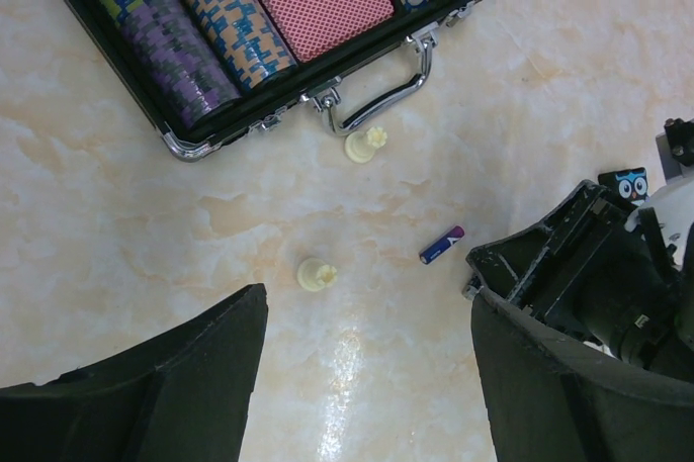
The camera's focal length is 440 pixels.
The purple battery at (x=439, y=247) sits 21.0 cm from the gripper's fingertips.
